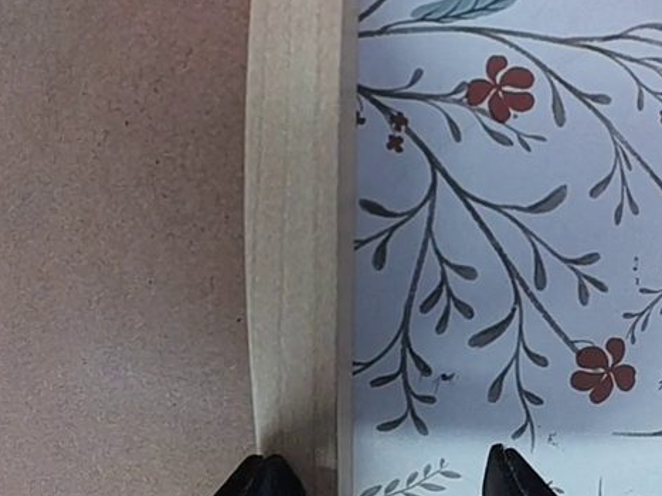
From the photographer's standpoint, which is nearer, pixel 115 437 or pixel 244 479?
pixel 244 479

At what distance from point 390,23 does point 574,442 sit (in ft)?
0.387

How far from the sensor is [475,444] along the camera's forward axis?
0.382ft

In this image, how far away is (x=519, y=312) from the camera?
10.9 cm

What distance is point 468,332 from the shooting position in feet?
0.368

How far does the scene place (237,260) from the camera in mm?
100

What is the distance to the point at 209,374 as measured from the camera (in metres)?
0.107

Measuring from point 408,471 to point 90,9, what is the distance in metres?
0.141

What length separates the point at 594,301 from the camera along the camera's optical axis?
10.6cm

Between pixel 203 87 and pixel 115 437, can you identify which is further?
pixel 115 437

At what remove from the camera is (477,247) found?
10.9 cm

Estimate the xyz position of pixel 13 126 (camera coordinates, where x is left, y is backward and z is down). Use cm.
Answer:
(7.9, -10.0, -2.9)

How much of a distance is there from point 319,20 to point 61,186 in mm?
70

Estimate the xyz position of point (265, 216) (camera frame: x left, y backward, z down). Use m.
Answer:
(0.012, -0.092, -0.006)

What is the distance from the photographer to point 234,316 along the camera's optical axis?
103 millimetres

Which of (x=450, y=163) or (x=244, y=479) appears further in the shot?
(x=450, y=163)

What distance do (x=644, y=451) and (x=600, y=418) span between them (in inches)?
0.83

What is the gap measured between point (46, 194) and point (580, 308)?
0.434 feet

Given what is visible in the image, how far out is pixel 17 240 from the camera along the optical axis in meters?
0.106

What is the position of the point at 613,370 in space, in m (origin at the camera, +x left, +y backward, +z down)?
(-0.072, -0.107, 0.033)

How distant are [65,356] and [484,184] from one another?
0.113m
